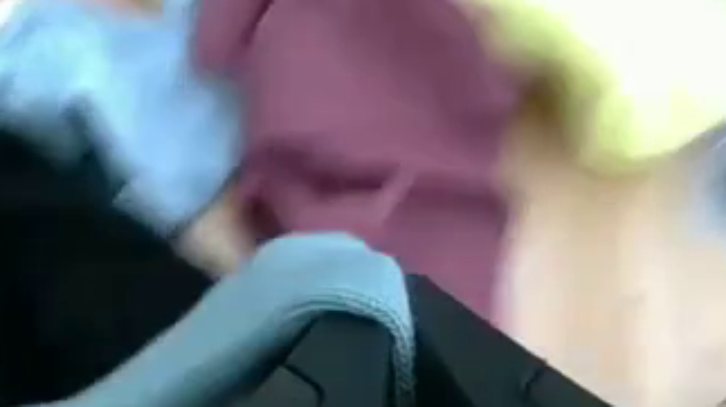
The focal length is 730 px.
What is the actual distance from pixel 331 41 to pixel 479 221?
0.373 ft

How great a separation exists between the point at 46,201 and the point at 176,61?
5.82 inches

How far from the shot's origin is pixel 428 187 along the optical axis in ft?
1.147

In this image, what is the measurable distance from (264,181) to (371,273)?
0.728 ft

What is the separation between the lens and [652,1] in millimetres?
379

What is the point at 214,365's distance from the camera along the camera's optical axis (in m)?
0.088

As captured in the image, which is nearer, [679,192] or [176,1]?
[176,1]

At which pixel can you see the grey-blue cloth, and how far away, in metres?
(322, 277), 0.093 metres

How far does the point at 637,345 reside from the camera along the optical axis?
37.8cm

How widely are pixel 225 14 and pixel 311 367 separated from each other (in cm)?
27.9

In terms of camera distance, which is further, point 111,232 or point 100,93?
point 100,93

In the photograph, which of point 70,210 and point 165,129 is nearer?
point 70,210

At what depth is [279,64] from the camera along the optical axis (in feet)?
1.025

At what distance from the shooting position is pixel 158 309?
0.228m

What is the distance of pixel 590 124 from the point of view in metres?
0.397

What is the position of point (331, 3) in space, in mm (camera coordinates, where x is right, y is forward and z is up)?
(-15, 323, 90)

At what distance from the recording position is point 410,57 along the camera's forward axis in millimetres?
353

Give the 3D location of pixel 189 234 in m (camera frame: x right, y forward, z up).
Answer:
(-0.075, 0.307, -0.013)
